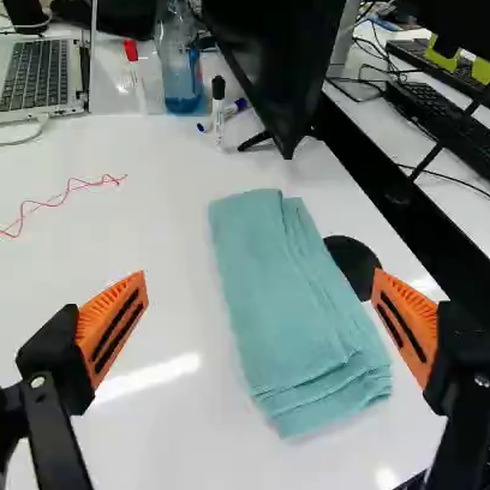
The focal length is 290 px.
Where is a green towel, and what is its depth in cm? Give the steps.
Position in the image: (294, 311)
Edge pixels: (240, 193), (339, 420)
Apparent span = √((339 - 240)² + (420 - 193)²) = 248 px
Actual span ≈ 25.0 cm
Depth = focal length · actual span / apparent span = 290 · 25.0 / 248 = 29.2 cm
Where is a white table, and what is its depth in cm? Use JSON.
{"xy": [154, 173], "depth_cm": 42.1}
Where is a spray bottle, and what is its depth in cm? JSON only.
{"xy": [179, 53], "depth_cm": 44.7}
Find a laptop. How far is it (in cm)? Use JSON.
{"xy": [35, 76], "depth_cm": 53.3}
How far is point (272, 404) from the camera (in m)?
0.23
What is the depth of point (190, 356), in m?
0.27
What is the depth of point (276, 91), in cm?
39.1
